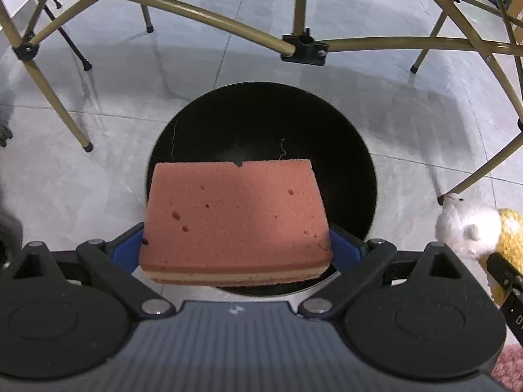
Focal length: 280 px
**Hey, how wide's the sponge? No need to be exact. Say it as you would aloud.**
ninety-two millimetres

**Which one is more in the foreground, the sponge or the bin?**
the sponge

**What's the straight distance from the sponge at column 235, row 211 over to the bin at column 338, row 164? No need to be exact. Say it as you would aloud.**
two hundred seven millimetres

